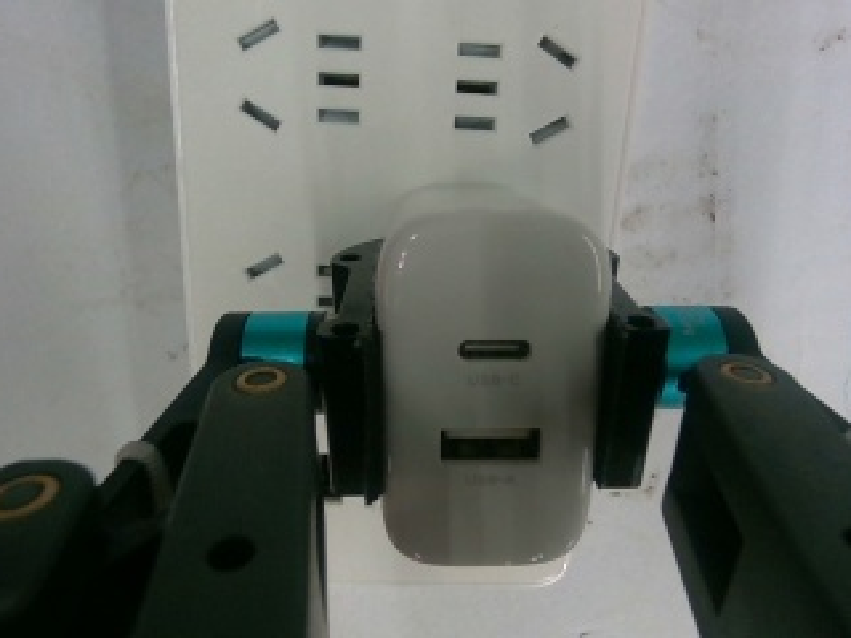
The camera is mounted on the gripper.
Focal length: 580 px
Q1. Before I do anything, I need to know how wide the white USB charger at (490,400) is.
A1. 3.2 cm

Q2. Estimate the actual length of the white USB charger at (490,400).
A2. 6.0 cm

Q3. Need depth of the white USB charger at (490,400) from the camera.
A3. 8.9 cm

